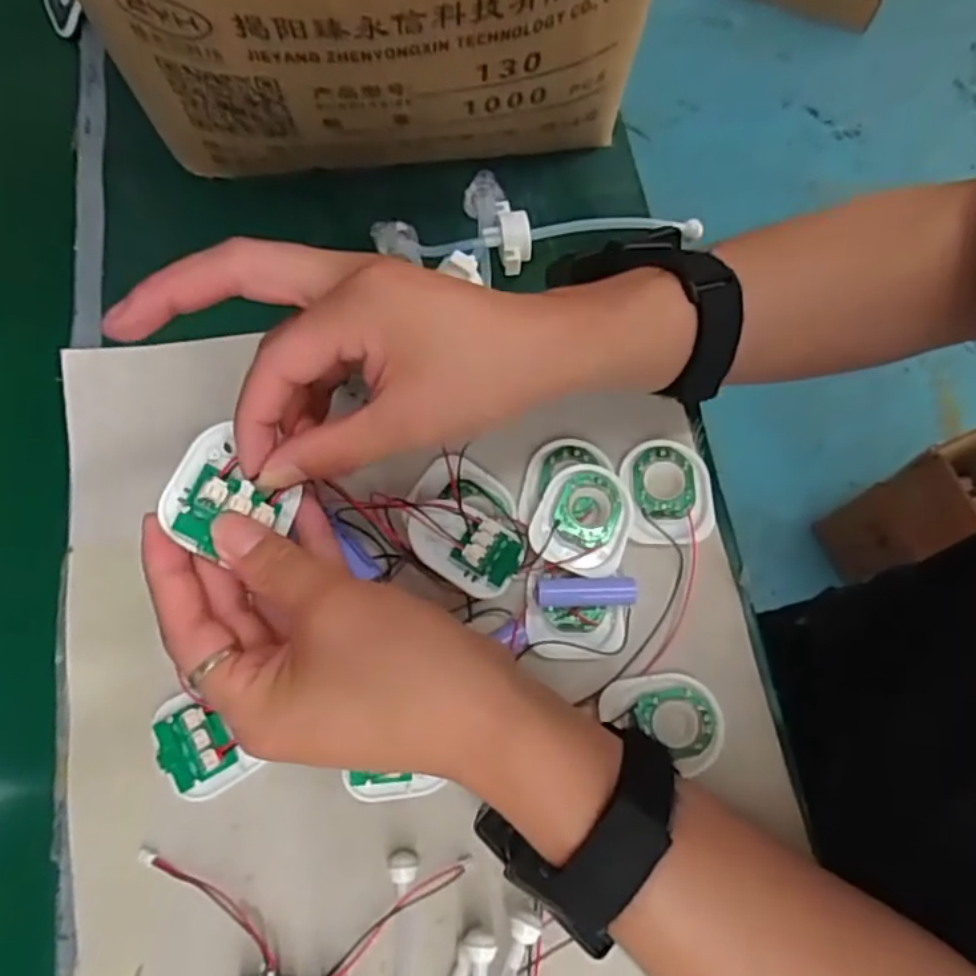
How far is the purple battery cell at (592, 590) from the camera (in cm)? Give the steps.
Opposite edges: (535, 592), (637, 592)
True span ~ 5.2 cm
Span in the image = 637 - 535 = 102 px
Focal length ~ 750 px
Distance = focal length * true span / span in the image = 750 * 5.2 / 102 = 38.2 cm
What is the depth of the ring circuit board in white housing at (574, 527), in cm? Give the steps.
Opposite edges: (581, 463), (581, 575)
True span ~ 5.8 cm
Span in the image = 575 - 463 = 112 px
Distance = focal length * true span / span in the image = 750 * 5.8 / 112 = 38.8 cm
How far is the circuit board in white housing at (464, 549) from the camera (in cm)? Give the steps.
Opposite edges: (409, 510), (513, 578)
True span ~ 6.1 cm
Span in the image = sqrt((513 - 409)**2 + (578 - 510)**2) = 124 px
Distance = focal length * true span / span in the image = 750 * 6.1 / 124 = 36.9 cm
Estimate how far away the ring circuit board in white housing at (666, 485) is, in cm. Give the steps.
Opposite edges: (665, 439), (665, 544)
True span ~ 5.6 cm
Span in the image = 544 - 439 = 105 px
Distance = focal length * true span / span in the image = 750 * 5.6 / 105 = 40.0 cm
